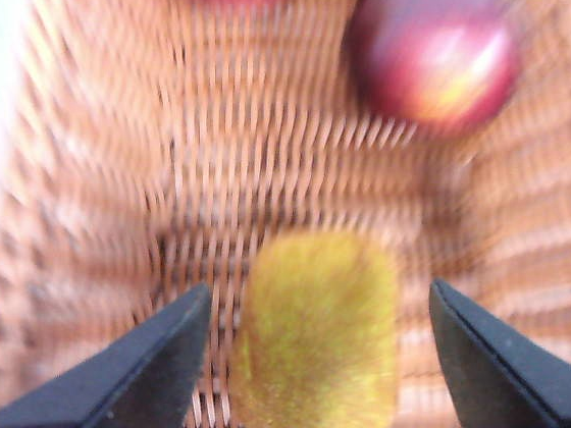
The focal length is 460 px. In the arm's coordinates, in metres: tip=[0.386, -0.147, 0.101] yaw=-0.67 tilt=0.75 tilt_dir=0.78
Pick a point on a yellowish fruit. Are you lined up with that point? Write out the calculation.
Yellowish fruit: at (316, 330)
Where the gripper would land if it went straight down: (318, 304)
Offset right in the image ≈ -0.001 m
Offset up in the image ≈ -0.007 m
Image right, in the arm's axes = (cos(yaw), sin(yaw)) = (cos(-0.67), sin(-0.67)) = (0.784, -0.621)
Image up, in the arm's axes = (-sin(yaw), cos(yaw)) = (0.621, 0.784)
Move = offset right · image right + offset up · image up = -0.001 · (0.784, -0.621) + (-0.007) · (0.621, 0.784) = (-0.005, -0.005) m
New position = tip + move = (0.386, -0.147) + (-0.005, -0.005) = (0.381, -0.152) m
Distance to move = √((-0.005)² + (-0.005)²) = 0.007 m
Lined up (within 0.02 m)? 0.007 < 0.02, so yes
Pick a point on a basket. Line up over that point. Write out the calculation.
Basket: at (111, 195)
Where the gripper would land if it went straight down: (318, 304)
Offset right in the image ≈ -0.071 m
Offset up in the image ≈ 0.040 m
Image right, in the arm's axes = (cos(yaw), sin(yaw)) = (cos(-0.67), sin(-0.67)) = (0.784, -0.621)
Image up, in the arm's axes = (-sin(yaw), cos(yaw)) = (0.621, 0.784)
Move = offset right · image right + offset up · image up = -0.071 · (0.784, -0.621) + 0.040 · (0.621, 0.784) = (-0.031, 0.075) m
New position = tip + move = (0.386, -0.147) + (-0.031, 0.075) = (0.355, -0.072) m
Distance to move = √((-0.031)² + 0.075²) = 0.081 m
Already lined up (within 0.02 m)? 0.081 ≥ 0.02, so no
